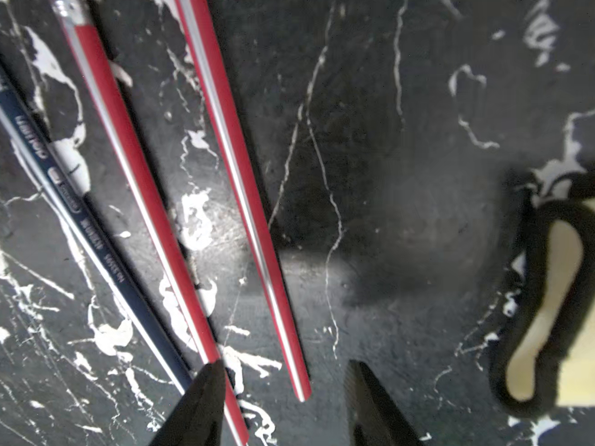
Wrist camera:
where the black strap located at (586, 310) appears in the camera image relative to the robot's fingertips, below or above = above
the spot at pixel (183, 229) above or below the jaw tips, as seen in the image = above
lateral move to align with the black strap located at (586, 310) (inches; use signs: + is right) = 3.0
